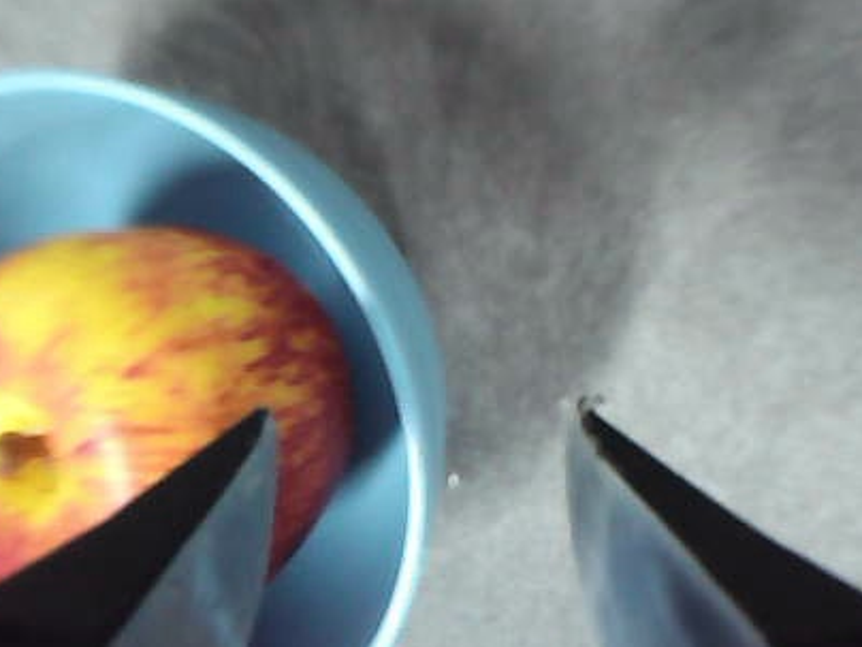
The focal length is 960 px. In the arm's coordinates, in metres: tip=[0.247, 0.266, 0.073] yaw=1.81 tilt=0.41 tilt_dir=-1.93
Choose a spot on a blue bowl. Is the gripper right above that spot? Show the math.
Blue bowl: at (393, 300)
Spot straight below the gripper: (442, 418)
Error right in the picture ≈ -0.012 m
Error up in the picture ≈ 0.014 m
Picture right, in the arm's axes = (cos(yaw), sin(yaw)) = (cos(1.81), sin(1.81)) = (-0.237, 0.972)
Picture up, in the arm's axes = (-sin(yaw), cos(yaw)) = (-0.972, -0.237)
Move = error right × picture right + error up × picture up = -0.012 × (-0.237, 0.972) + 0.014 × (-0.972, -0.237) = (-0.011, -0.015) m
Goal = tip + move = (0.247, 0.266) + (-0.011, -0.015) = (0.236, 0.251) m
Length of the move = √((-0.011)² + (-0.015)²) = 0.019 m
Lined up (within 0.02 m)? 0.019 < 0.02, so yes
